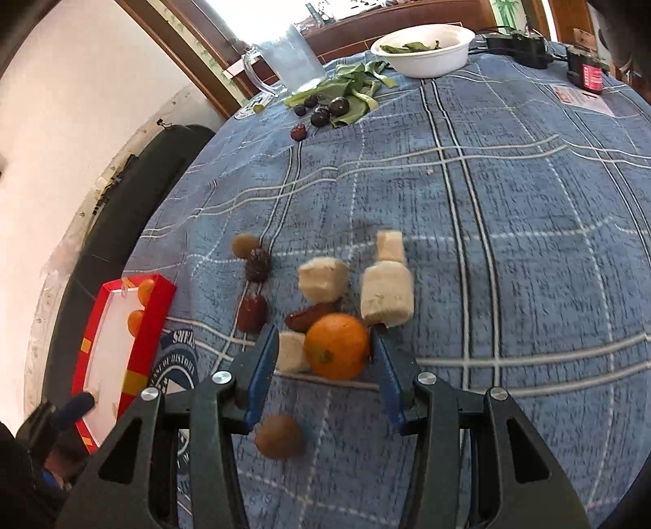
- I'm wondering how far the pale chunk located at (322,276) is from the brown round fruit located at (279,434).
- 8.6 centimetres
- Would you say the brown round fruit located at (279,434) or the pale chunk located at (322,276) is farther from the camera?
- The pale chunk
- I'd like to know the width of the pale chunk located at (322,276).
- 2.7 centimetres
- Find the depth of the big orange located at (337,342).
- 10.5 centimetres
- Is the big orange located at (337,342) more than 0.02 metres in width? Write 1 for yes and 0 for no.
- 1
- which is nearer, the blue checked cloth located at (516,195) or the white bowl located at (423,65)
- The blue checked cloth
